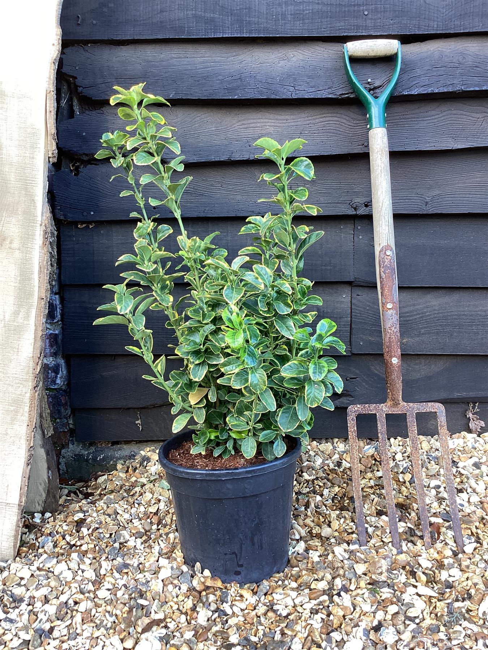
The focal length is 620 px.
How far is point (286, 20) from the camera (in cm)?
132.9
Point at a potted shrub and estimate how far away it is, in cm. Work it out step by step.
Position in the image: (223, 345)
Edges: (141, 84), (258, 579)
Span in the image = √((258 − 141)² + (579 − 84)²) = 509 px
Real span ≈ 92.1 cm
Distance from the camera = focal length × real span / span in the image = 620 × 92.1 / 509 = 112.2 cm
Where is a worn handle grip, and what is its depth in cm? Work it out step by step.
Position in the image: (372, 48)
Edges: (347, 50), (397, 46)
Span in the image = √((397 − 347)² + (50 − 46)²) = 50 px
Real span ≈ 10.4 cm
Distance from the camera = focal length × real span / span in the image = 620 × 10.4 / 50 = 129.0 cm
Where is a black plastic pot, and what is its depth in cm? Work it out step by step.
Position in the image: (234, 514)
Edges: (159, 449), (286, 561)
Span in the image = √((286 − 159)² + (561 − 449)²) = 169 px
Real span ≈ 30.2 cm
Distance from the camera = focal length × real span / span in the image = 620 × 30.2 / 169 = 110.8 cm
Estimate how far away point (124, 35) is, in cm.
134.1
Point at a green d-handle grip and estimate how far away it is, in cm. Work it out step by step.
Position in the image: (357, 87)
Edges: (371, 39), (376, 127)
Span in the image = √((376 − 371)² + (127 − 39)²) = 88 px
Real span ≈ 18.2 cm
Distance from the camera = focal length × real span / span in the image = 620 × 18.2 / 88 = 128.2 cm
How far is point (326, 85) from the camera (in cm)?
134.5
